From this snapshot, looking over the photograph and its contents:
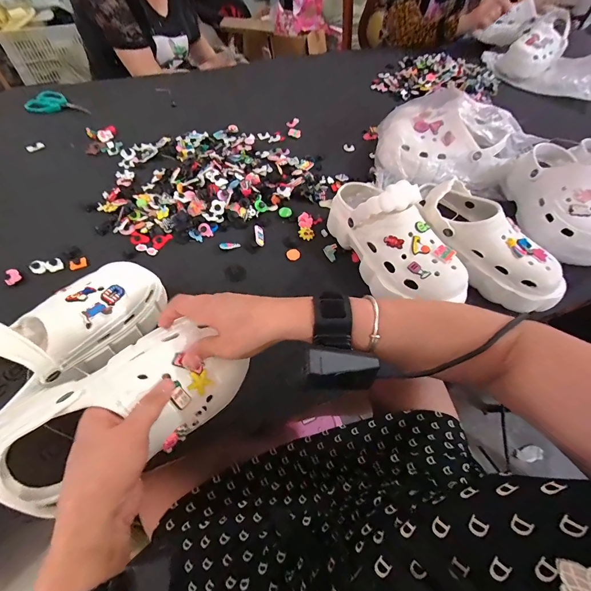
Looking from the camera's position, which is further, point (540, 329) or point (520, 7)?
point (520, 7)

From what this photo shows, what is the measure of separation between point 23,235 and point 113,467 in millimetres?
493

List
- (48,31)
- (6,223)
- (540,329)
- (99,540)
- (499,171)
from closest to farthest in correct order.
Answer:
(99,540)
(540,329)
(6,223)
(499,171)
(48,31)

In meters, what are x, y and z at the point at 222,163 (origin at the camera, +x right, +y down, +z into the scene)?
(-0.146, -0.264, 0.637)

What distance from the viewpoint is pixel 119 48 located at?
86.5 centimetres

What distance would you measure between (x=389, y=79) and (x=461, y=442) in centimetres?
93.9

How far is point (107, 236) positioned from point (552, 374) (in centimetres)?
63.9

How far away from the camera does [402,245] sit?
18.06 inches

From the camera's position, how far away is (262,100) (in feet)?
7.214

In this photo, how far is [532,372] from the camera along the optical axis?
29.2cm

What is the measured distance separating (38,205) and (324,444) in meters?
0.681

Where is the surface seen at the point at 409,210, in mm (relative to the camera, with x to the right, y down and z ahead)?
(166, -124, 462)

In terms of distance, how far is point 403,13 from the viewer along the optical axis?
3.294 ft

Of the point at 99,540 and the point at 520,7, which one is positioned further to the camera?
the point at 520,7

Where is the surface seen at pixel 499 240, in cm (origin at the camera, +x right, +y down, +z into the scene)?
(29.7, -7.9, 46.2)

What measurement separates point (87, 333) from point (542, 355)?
462mm

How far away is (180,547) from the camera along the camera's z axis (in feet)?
1.487

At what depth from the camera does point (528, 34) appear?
0.885m

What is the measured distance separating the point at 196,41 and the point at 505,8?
945 mm

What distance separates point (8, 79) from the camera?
6.480 feet

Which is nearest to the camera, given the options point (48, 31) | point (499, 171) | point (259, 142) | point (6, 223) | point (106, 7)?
point (6, 223)

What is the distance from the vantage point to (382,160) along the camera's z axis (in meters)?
0.641

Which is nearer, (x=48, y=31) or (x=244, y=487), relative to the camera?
(x=244, y=487)
